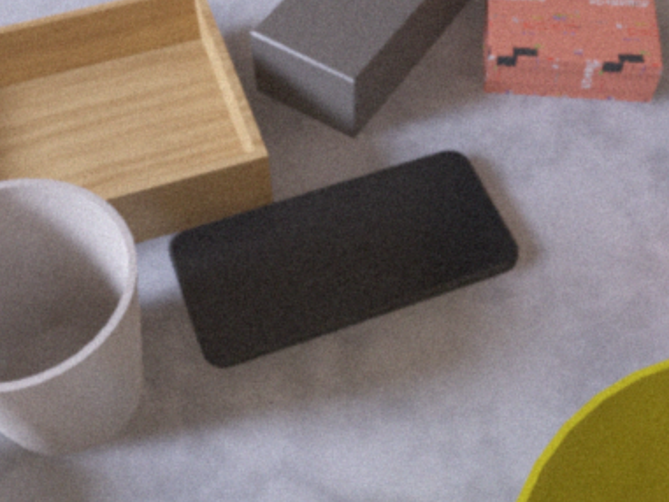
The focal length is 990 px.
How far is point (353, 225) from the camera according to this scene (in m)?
0.46

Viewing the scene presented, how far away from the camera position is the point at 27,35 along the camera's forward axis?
19.69 inches

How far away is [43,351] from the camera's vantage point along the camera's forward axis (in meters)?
0.43

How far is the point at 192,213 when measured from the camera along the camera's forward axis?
1.524 feet

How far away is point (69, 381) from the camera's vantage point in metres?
0.34

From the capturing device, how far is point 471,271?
0.45 meters

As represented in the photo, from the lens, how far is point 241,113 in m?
0.46

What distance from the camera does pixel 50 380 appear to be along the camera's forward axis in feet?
1.10

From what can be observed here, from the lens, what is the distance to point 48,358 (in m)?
0.43
